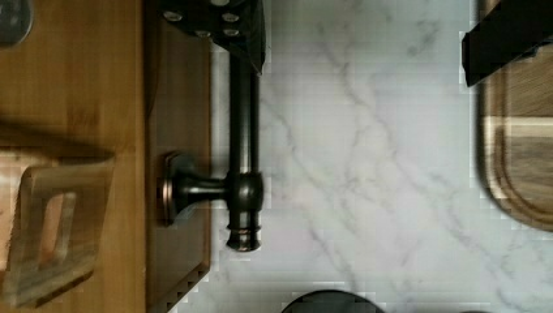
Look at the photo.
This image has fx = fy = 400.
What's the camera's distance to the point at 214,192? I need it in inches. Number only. 11.0
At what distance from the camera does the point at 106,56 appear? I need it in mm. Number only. 235
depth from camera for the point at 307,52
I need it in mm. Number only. 345
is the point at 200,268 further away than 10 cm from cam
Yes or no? yes
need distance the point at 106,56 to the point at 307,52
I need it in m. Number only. 0.168
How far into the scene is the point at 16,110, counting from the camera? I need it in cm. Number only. 24.6
